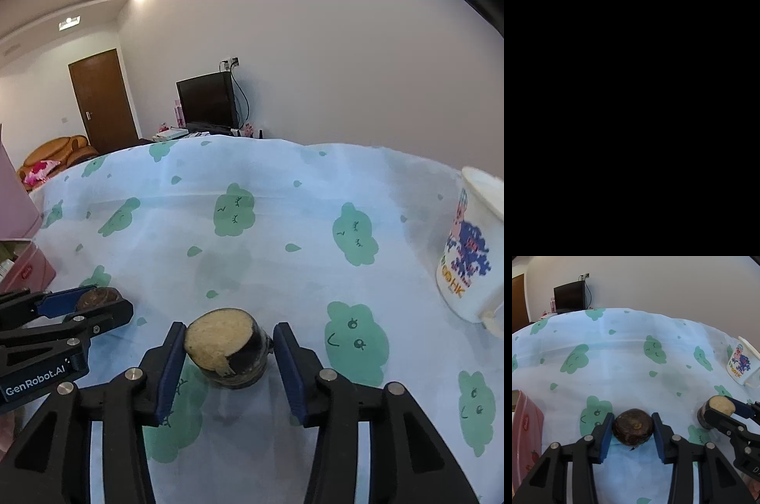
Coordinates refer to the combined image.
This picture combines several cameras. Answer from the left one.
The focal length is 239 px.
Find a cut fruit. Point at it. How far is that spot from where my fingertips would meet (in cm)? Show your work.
Where the fingertips would meet: at (231, 333), depth ≈ 12.9 cm
Cut fruit: at (227, 351), depth ≈ 9.8 cm
Forward = object depth − fingertip depth = 9.8 − 12.9 = -3.1 cm
Right of the fingertips ≈ -0.2 cm
Down from the fingertips ≈ -0.1 cm
Distance = √(forward² + right² + down²) = √((-3.1)² + (-0.2)² + (-0.1)²) = 3.1 cm
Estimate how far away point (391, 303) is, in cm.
14.4
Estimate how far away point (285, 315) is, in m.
0.153
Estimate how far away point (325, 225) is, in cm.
21.1
